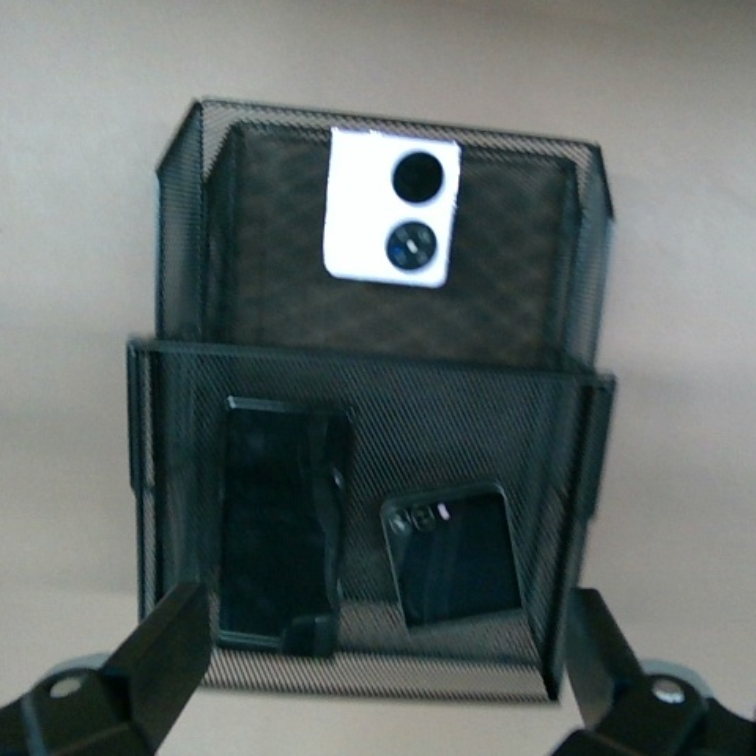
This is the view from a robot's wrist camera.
[request] What is the depth value of the pale lilac phone at [394, 207]? [mm]
[reply] Looks like 365 millimetres.
[request] Distance from the end of the fingers to the small squarish black phone at [454, 555], please. [mm]
[reply] The small squarish black phone at [454, 555] is 192 millimetres away.
